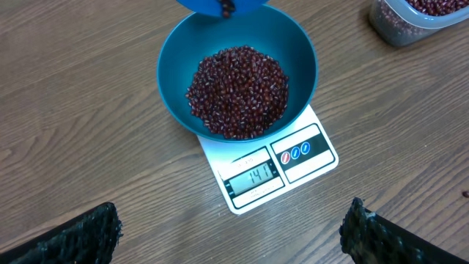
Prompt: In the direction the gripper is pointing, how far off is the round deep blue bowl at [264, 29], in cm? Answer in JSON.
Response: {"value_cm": 24.7}

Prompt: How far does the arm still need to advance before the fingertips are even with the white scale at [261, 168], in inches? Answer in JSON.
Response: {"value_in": 7.0}

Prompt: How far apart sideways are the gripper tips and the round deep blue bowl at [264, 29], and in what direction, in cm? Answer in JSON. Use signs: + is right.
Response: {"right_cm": 3.6}

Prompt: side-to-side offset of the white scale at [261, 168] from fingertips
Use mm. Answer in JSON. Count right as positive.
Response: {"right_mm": 33}

